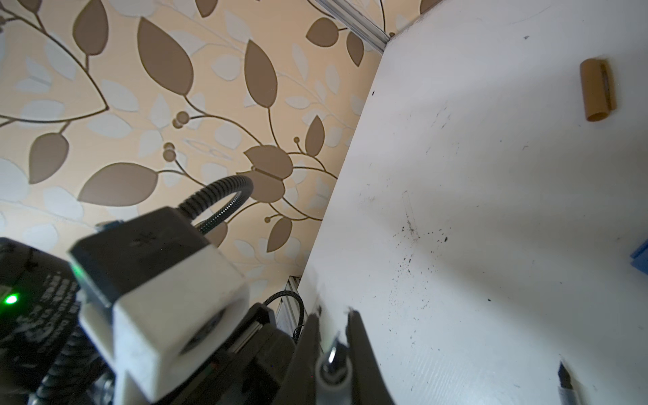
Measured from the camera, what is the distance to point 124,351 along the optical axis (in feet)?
0.210

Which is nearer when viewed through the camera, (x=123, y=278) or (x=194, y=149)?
(x=123, y=278)

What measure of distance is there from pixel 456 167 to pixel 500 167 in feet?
0.185

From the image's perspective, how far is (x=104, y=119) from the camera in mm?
496

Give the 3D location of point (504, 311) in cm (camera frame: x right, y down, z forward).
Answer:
(16.1, 10.0, 21.2)

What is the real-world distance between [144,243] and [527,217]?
290mm

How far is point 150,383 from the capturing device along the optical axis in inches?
2.45

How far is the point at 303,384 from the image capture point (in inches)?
2.38

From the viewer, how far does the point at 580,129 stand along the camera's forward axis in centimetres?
20.5

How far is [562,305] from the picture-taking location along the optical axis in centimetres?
18.0

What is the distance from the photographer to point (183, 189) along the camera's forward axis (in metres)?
0.572

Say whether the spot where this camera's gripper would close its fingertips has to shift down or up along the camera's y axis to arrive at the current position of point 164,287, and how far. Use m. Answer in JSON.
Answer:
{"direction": "up", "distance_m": 0.026}

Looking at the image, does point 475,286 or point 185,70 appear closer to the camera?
point 475,286

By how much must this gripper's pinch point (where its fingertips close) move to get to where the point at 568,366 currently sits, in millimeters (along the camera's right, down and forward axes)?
(176, 67, 73)

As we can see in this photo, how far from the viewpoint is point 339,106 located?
2.270 feet

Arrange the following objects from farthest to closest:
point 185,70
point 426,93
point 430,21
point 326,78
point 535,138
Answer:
point 326,78, point 185,70, point 430,21, point 426,93, point 535,138

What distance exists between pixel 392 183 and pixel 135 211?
1.966 feet

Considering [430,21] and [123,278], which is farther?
[430,21]

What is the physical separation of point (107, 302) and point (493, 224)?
29.7 centimetres

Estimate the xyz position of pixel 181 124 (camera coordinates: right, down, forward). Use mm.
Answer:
(-367, -166, 550)

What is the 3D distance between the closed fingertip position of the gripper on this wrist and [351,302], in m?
0.345

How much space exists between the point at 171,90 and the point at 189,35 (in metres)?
0.126

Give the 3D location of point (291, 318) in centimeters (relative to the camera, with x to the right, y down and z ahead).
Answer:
(-10.7, 30.0, 59.9)

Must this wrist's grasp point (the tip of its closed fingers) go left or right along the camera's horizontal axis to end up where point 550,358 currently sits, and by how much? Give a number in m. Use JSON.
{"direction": "right", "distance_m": 0.171}

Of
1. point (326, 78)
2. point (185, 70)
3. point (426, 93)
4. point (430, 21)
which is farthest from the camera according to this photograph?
point (326, 78)

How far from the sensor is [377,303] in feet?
1.171

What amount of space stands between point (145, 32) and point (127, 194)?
344 mm
